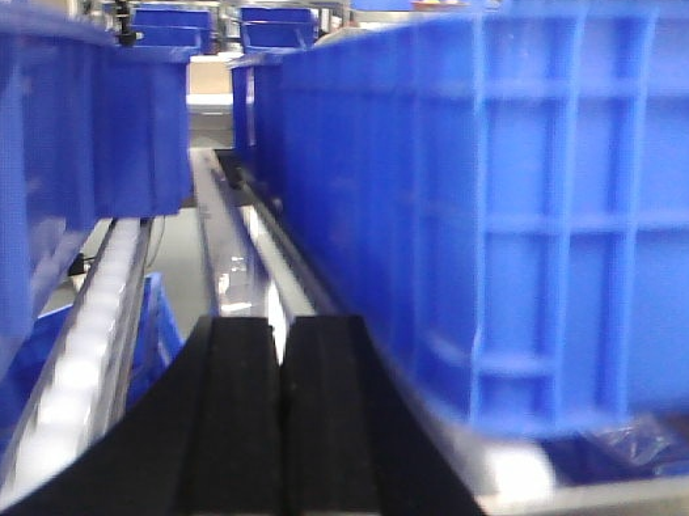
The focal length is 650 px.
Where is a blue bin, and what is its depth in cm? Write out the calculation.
Position in the image: (520, 221)
Edge pixels: (468, 13), (468, 423)
Apparent size = 423 − 13 = 410 px
Actual size ≈ 15.5 cm
Distance = focal length × actual size ÷ apparent size = 650 × 15.5 ÷ 410 = 24.6 cm
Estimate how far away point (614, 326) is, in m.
0.25
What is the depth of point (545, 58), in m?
0.23
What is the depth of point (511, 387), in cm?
25.0
